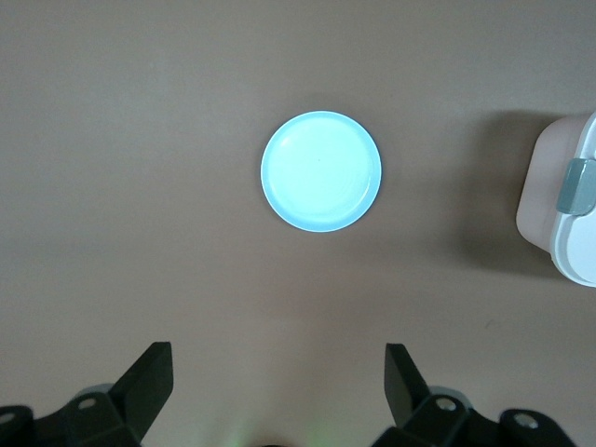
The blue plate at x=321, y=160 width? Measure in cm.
About 18.5 centimetres

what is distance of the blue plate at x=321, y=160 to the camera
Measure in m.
About 0.567 metres

